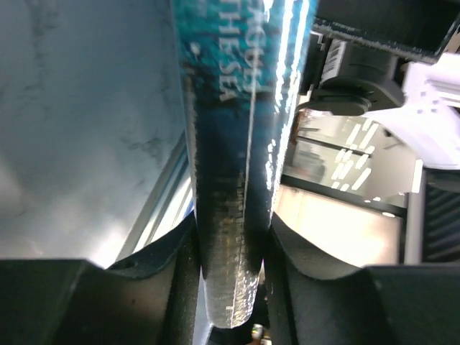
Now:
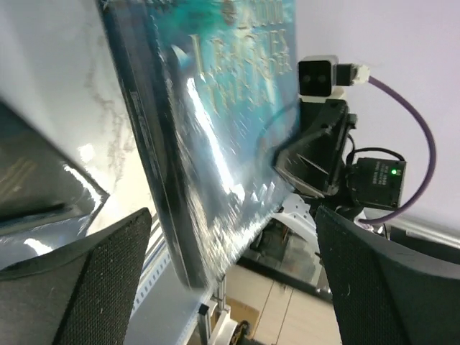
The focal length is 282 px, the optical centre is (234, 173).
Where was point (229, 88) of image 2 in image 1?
out of view
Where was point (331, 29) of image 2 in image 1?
out of view
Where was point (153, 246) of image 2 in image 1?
[183, 200]
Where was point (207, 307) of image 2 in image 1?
hidden
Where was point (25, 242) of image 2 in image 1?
out of view
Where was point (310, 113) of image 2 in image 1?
out of view
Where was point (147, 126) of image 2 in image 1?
moved
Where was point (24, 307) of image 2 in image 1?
on the gripper
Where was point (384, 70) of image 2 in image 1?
out of view
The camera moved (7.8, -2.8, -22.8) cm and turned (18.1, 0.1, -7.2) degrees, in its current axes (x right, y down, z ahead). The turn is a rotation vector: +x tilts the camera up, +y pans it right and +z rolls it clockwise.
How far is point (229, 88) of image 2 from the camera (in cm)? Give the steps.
In image 1: out of view, so can't triangulate
Depth by eye ≈ 16.1 cm
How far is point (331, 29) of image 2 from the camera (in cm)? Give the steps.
In image 1: out of view, so can't triangulate
Depth by eye ≈ 58.5 cm
